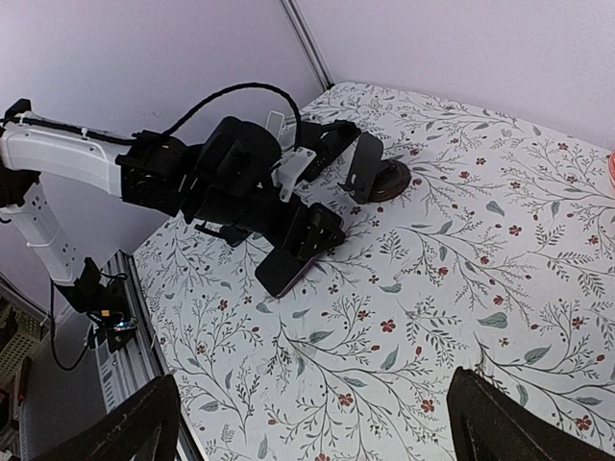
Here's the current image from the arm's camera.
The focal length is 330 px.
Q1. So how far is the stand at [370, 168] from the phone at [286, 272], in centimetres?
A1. 19.2 centimetres.

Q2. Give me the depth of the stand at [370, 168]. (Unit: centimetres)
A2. 46.6 centimetres.

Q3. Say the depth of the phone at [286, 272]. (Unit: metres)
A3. 0.463 metres.

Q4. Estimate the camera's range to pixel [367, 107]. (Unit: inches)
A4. 27.0 inches.

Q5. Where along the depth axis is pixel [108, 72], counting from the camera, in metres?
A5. 0.569 metres.

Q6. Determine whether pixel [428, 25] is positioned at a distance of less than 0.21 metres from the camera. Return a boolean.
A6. False

